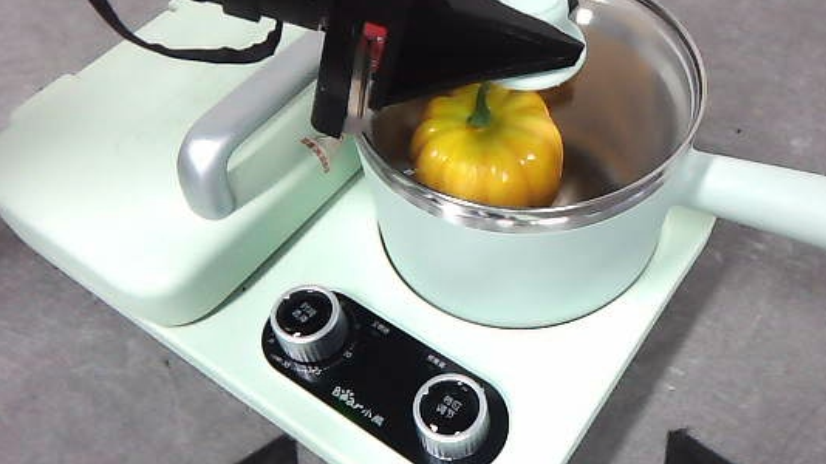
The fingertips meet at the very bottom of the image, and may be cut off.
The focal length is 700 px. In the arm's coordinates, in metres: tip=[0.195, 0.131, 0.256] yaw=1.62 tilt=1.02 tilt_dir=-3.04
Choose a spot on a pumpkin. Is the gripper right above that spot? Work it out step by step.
Pumpkin: at (488, 146)
Where the gripper would land: below the picture
Gap right in the picture ≈ -0.005 m
Gap up in the picture ≈ 0.215 m
Picture right, in the arm's axes = (cos(yaw), sin(yaw)) = (cos(1.62), sin(1.62)) = (-0.049, 0.999)
Picture up, in the arm's axes = (-sin(yaw), cos(yaw)) = (-0.999, -0.049)
Move = gap right × picture right + gap up × picture up = -0.005 × (-0.049, 0.999) + 0.215 × (-0.999, -0.049) = (-0.215, -0.016) m
New position = tip + move = (0.195, 0.131) + (-0.215, -0.016) = (-0.020, 0.115) m
Distance to move = √((-0.215)² + (-0.016)²) = 0.216 m
Lined up (within 0.02 m)? 0.216 ≥ 0.02, so no
